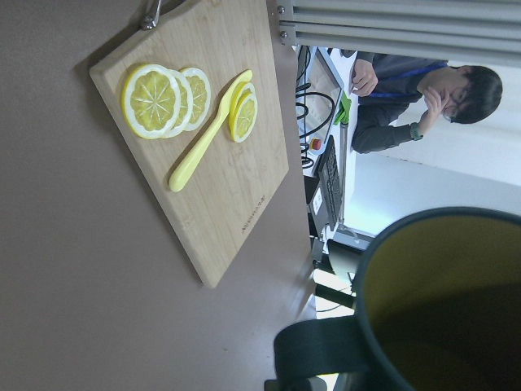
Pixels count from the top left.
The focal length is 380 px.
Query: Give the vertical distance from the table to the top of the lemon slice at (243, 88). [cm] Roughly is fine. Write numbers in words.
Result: three centimetres
